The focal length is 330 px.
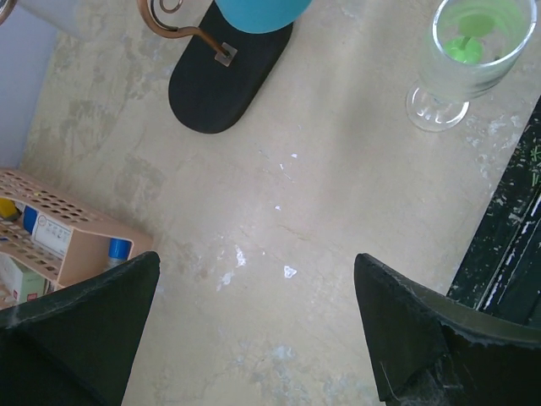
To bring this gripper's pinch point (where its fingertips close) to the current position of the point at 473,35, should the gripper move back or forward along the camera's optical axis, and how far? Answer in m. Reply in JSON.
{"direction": "forward", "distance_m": 0.097}

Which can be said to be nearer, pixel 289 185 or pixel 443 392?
pixel 443 392

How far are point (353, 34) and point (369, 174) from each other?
177 mm

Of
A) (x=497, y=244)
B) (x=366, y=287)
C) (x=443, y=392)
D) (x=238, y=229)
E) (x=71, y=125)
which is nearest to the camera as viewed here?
(x=443, y=392)

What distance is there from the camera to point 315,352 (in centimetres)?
42.5

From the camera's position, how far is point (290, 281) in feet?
1.424

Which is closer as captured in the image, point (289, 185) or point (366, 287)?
point (366, 287)

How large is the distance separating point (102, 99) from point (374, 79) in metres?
0.419

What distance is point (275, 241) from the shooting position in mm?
439

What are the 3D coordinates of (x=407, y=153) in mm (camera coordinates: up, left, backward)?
(62, -158, -390)

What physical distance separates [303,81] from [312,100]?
0.028m

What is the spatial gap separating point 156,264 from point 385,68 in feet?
1.202

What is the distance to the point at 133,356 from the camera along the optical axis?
0.122m

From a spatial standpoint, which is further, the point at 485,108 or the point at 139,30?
the point at 139,30

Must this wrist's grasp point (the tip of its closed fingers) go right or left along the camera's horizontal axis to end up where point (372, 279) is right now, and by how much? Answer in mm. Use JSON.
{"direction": "right", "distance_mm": 45}

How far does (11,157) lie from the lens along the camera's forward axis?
573 millimetres

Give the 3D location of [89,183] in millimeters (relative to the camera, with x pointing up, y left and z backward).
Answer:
(37, 304, -534)

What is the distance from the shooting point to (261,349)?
447 millimetres

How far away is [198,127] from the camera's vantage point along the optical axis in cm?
45.3

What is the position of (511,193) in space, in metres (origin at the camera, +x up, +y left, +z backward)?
(0.014, -0.262, -0.360)

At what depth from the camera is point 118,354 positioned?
0.110 meters

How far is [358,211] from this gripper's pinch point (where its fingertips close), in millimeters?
283

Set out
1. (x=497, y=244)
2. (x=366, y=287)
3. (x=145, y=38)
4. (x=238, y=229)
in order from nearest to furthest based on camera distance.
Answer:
(x=366, y=287), (x=497, y=244), (x=238, y=229), (x=145, y=38)

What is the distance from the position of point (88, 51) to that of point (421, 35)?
50.6cm

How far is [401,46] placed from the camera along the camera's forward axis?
0.390 metres

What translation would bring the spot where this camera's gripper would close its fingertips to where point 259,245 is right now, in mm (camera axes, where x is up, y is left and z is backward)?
(-29, 12, -298)

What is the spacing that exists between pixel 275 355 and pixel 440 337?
0.407 metres
